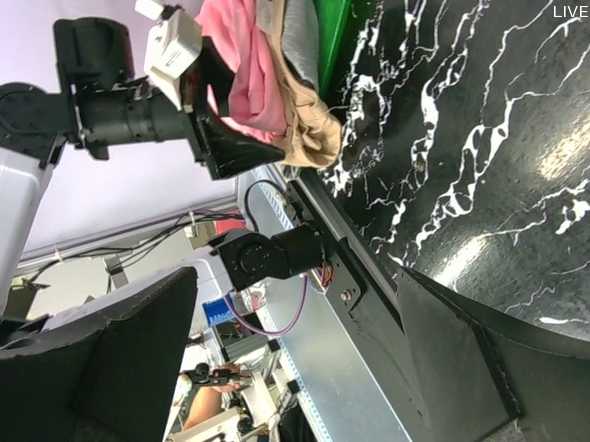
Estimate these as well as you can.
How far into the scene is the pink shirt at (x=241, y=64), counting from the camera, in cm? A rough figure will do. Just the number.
35
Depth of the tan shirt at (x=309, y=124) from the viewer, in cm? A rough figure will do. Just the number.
40
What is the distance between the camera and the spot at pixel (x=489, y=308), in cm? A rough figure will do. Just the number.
10
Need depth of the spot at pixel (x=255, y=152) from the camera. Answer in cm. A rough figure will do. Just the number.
39
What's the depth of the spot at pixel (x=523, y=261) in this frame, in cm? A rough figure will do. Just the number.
25
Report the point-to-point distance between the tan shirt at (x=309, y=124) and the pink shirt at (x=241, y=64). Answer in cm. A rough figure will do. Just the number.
9
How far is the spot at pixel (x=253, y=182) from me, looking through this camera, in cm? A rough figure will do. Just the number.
71
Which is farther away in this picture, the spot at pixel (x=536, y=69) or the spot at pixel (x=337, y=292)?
spot at pixel (x=337, y=292)
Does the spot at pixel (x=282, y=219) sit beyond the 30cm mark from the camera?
yep
